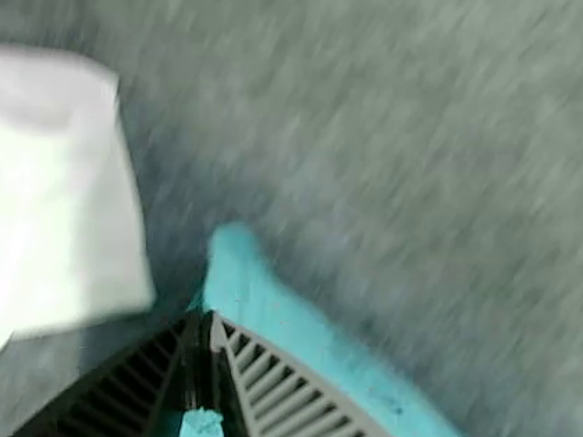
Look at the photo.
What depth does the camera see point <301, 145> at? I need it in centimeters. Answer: 24.4
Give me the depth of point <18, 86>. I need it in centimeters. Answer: 20.7
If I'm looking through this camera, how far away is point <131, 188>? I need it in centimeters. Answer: 22.5
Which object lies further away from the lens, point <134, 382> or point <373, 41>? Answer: point <373, 41>
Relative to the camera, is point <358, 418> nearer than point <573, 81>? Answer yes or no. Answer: Yes.
